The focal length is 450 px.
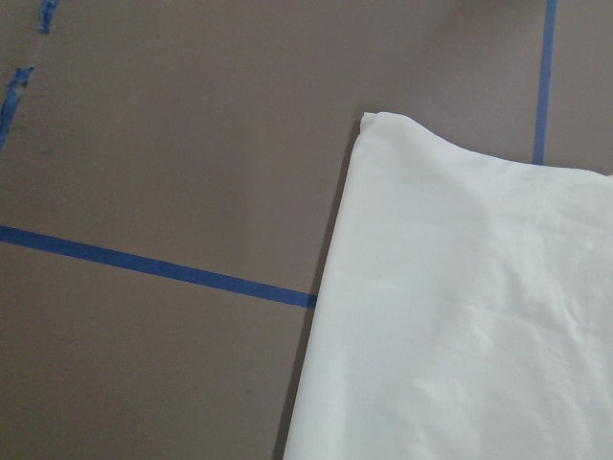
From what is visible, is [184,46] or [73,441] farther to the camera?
[184,46]

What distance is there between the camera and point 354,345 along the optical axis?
305 mm

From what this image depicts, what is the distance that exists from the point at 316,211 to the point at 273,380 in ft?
0.400

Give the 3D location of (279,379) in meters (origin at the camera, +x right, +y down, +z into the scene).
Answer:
(-0.019, 0.098, 0.298)

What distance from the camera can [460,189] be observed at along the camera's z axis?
1.159 ft

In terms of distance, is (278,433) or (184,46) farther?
(184,46)

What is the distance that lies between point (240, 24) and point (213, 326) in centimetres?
22.8

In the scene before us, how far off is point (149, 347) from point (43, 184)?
129 mm

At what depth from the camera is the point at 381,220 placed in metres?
0.334

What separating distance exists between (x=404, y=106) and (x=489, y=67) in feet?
0.298

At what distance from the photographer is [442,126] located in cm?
36.2

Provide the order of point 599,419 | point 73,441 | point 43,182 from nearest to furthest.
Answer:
1. point 73,441
2. point 43,182
3. point 599,419

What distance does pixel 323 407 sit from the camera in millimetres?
291

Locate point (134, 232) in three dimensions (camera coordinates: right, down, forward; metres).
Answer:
(-0.116, 0.000, 0.300)

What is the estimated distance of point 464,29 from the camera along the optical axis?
0.384 meters

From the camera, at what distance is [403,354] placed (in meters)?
0.312

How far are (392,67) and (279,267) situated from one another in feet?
0.620

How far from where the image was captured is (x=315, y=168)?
0.334 metres

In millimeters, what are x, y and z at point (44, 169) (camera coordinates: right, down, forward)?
(-175, -42, 297)

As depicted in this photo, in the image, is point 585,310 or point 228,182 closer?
point 228,182

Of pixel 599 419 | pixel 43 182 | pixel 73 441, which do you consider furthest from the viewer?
pixel 599 419

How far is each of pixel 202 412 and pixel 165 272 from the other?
94mm

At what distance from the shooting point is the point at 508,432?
317 millimetres
